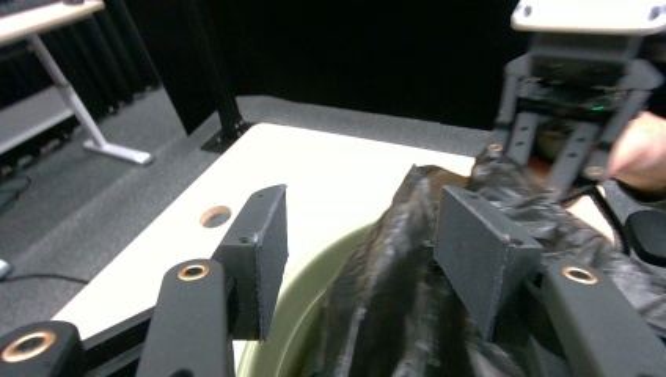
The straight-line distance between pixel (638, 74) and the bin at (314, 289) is 8.5 inches.
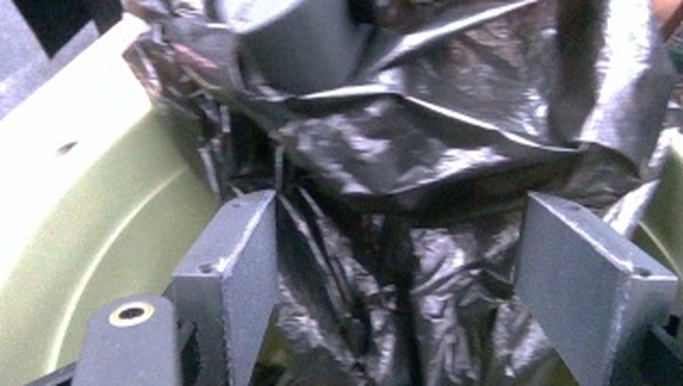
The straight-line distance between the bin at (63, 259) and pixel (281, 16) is 4.1 inches.
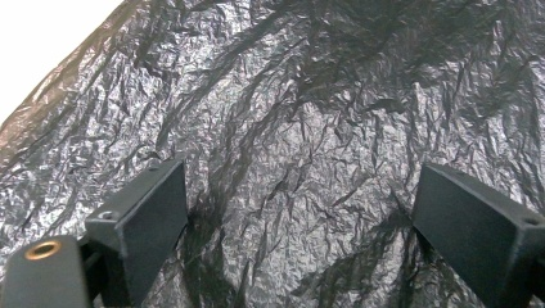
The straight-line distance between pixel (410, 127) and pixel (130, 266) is 5.1 inches.
